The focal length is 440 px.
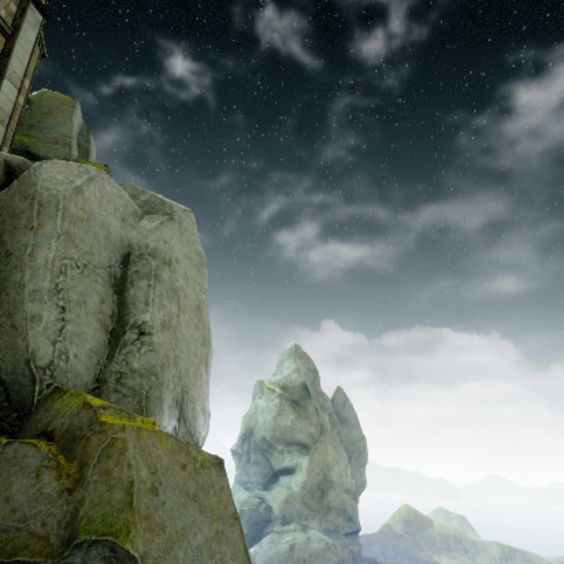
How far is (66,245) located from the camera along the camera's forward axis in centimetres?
1062

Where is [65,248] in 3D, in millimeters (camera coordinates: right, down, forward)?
(-5334, -785, 10581)

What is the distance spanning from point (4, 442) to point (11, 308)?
3.71 metres

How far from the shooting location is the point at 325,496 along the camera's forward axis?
50.3m

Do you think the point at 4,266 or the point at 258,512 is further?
the point at 258,512

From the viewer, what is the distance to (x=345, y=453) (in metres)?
60.3

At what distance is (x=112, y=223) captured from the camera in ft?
41.2

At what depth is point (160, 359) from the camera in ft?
40.3

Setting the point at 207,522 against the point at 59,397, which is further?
the point at 59,397

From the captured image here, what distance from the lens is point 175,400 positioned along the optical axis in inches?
504

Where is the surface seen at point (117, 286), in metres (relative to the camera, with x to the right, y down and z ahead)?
(-4.74, 0.18, 12.33)

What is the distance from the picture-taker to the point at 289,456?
54.2m

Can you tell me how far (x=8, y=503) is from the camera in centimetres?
640

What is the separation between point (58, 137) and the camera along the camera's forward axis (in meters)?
19.1

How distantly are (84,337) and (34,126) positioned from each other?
12901mm

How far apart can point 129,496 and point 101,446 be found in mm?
1035

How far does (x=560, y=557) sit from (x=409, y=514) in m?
24.3

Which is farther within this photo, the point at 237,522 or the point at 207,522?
the point at 237,522

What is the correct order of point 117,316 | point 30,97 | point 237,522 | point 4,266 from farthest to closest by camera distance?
point 30,97, point 117,316, point 4,266, point 237,522

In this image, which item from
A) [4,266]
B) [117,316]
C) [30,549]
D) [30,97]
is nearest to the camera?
[30,549]

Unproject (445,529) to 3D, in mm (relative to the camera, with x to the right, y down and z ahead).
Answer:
(26071, 39880, 69185)

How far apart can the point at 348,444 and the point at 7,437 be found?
6291 centimetres

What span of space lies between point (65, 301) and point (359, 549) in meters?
50.2
